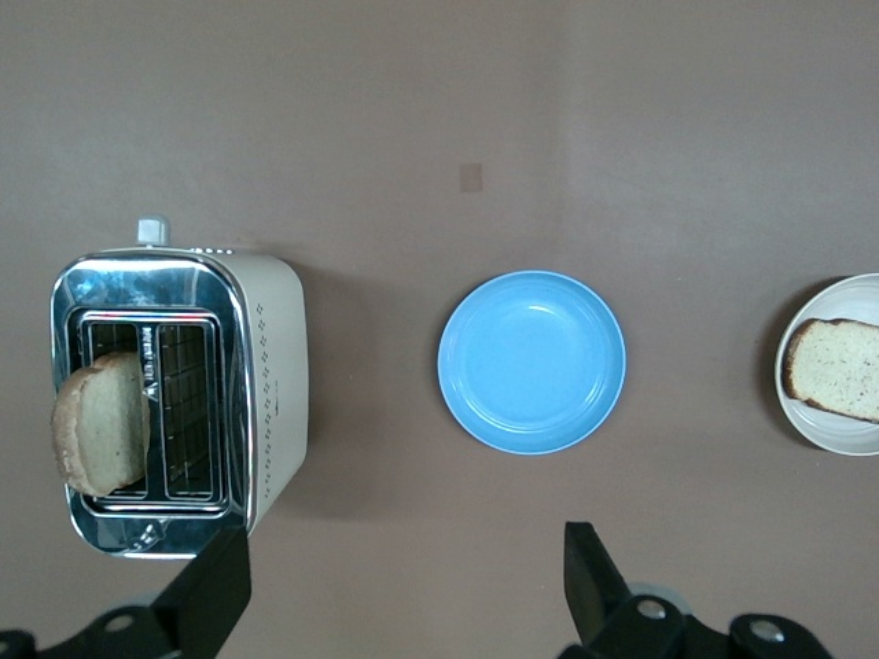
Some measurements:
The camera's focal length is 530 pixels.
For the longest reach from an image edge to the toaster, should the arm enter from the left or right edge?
right
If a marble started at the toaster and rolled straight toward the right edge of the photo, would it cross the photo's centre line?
yes
